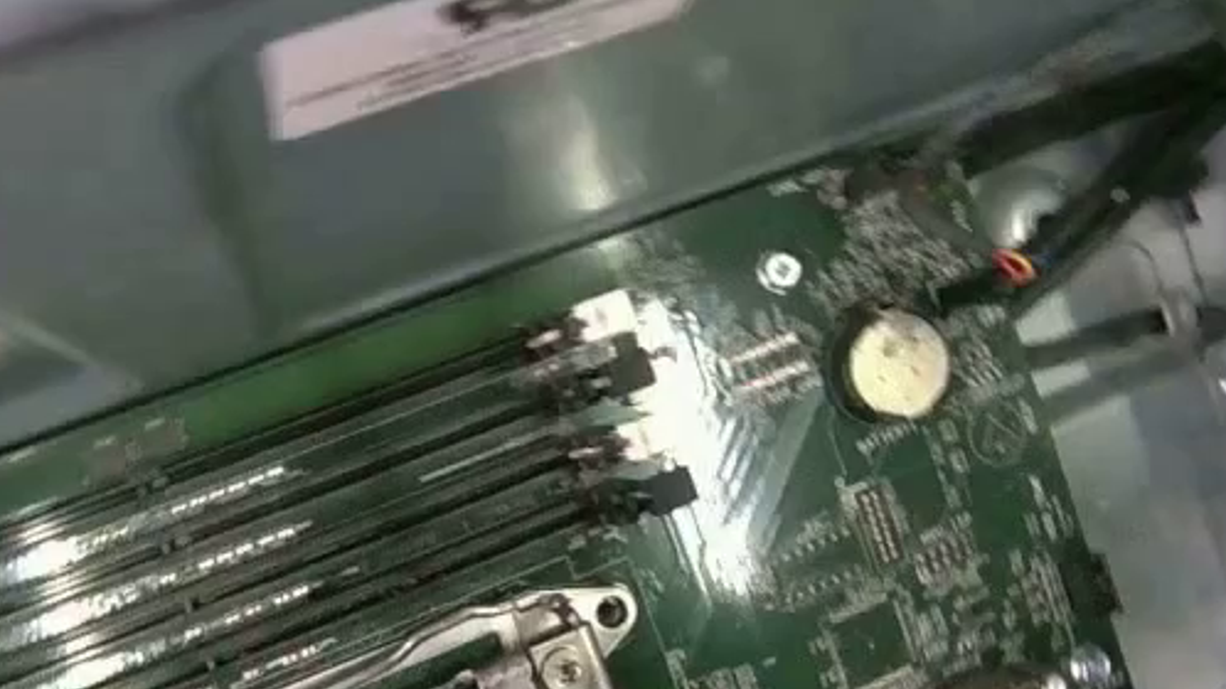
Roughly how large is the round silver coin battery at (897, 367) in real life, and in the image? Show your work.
Physical size ≈ 1.9 cm
Opposite edges: (897, 311), (897, 414)
Apparent size = 414 − 311 = 103 px
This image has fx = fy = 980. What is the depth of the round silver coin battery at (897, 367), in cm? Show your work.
Depth = focal length × physical size ÷ apparent size = 980 × 1.9 ÷ 103 = 18.1 cm
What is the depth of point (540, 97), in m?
0.079
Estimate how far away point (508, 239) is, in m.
0.146
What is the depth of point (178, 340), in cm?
12.8
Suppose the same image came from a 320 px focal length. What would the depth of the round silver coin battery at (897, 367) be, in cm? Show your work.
Depth = focal length × physical size ÷ apparent size = 320 × 1.9 ÷ 103 = 5.9 cm
